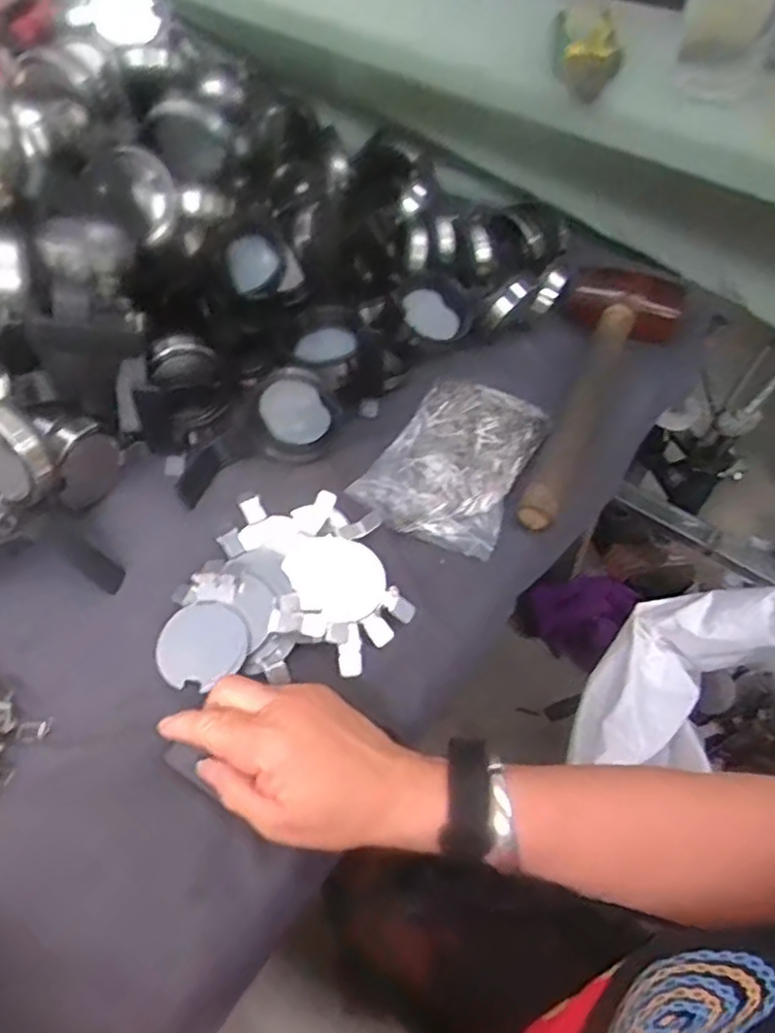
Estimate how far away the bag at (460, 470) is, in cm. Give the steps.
Edge pixels: (482, 384), (412, 536)
Physical size ≈ 12.7 cm
Apparent size = √((482 - 412)² + (536 - 384)²) = 167 px
Focal length ≈ 710 px
Depth = focal length × physical size / apparent size = 710 × 12.7 / 167 = 54.0 cm
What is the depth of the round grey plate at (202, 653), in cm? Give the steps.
Edge pixels: (155, 647), (248, 647)
Physical size ≈ 5.8 cm
Apparent size = 248 - 155 = 93 px
Depth = focal length × physical size / apparent size = 710 × 5.8 / 93 = 44.3 cm
